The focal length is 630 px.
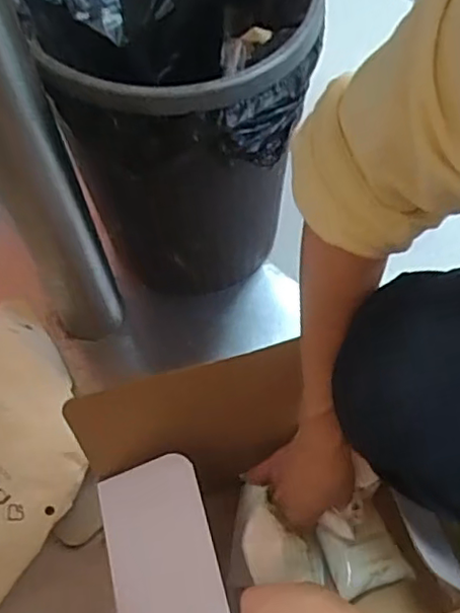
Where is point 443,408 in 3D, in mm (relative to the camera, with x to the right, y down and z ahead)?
(120, 58, 338)

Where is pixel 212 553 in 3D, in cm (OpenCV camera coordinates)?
(-1.4, 19.9, 47.4)

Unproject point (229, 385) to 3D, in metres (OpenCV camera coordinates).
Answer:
(0.001, 0.073, 0.546)

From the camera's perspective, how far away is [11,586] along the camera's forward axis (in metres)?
0.617

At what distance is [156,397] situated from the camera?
53.7 centimetres

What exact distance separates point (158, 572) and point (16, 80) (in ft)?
1.297

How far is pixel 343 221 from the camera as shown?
40.1cm

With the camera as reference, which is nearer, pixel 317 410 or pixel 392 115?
pixel 392 115

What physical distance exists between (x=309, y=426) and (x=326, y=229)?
0.157 m

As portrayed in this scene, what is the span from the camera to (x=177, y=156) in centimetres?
56.0

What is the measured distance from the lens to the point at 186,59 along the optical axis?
0.723 meters

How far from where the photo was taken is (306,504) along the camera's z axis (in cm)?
50.8

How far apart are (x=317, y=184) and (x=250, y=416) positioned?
9.56 inches

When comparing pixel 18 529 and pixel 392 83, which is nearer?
pixel 392 83

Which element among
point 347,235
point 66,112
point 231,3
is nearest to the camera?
point 347,235

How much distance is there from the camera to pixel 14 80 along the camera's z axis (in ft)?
1.714

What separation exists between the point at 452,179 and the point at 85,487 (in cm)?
49.5

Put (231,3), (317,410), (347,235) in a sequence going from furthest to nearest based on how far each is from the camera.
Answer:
(231,3)
(317,410)
(347,235)

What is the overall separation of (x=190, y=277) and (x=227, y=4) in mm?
275

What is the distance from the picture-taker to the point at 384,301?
0.394m

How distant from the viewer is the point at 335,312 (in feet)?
1.484

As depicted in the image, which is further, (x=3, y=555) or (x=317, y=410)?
(x=3, y=555)

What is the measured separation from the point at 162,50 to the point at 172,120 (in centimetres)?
20.2
